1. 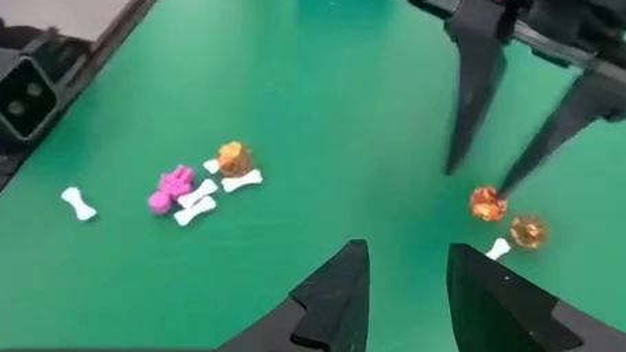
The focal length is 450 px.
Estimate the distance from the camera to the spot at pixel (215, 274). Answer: 0.277 m
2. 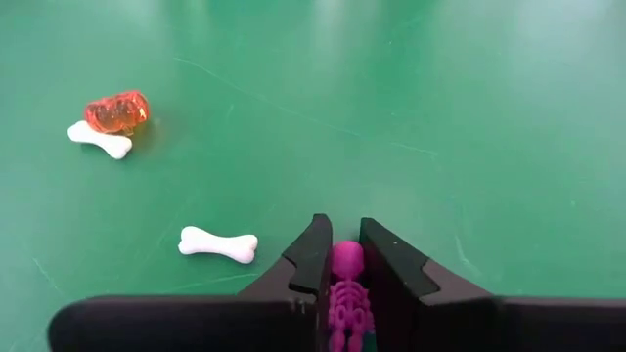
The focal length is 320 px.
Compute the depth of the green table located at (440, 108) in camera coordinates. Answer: 0.144 m
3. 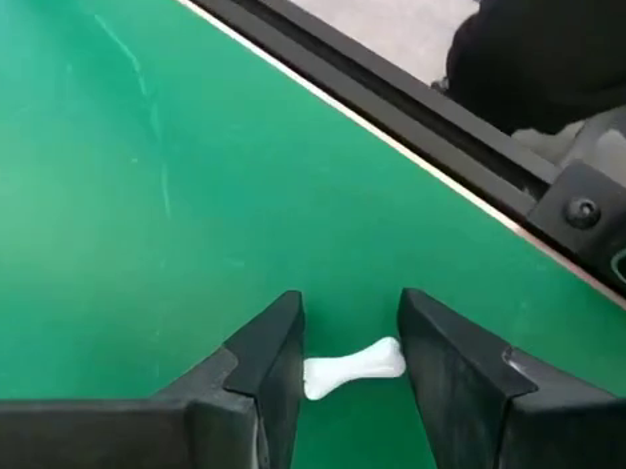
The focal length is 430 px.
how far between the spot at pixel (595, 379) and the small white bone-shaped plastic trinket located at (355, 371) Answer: 0.058 m
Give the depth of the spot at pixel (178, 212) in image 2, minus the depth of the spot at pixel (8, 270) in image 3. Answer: -0.024 m
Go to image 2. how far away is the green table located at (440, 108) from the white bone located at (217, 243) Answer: 0.111 m
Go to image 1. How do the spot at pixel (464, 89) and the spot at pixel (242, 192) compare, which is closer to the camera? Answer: the spot at pixel (464, 89)
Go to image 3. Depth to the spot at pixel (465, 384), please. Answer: 0.070 m
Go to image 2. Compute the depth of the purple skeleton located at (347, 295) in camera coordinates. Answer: 0.088 m
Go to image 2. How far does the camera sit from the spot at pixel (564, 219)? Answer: 0.114 m
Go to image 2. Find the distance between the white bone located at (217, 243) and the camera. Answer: 0.096 m
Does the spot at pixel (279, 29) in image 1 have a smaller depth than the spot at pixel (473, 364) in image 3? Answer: no
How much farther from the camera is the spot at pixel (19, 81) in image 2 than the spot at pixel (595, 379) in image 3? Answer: 0.029 m
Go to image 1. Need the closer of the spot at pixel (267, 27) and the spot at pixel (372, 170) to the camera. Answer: the spot at pixel (372, 170)
